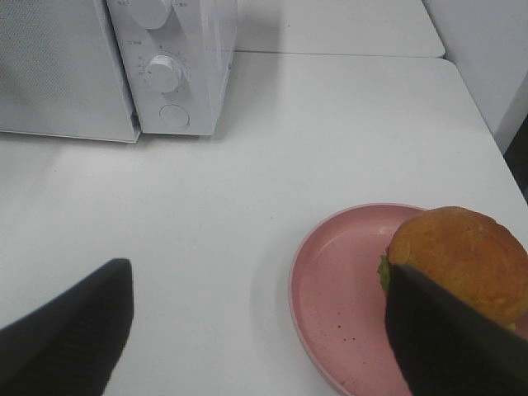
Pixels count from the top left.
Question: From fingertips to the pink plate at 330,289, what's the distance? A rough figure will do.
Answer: 28 cm

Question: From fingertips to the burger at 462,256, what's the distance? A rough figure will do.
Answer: 22 cm

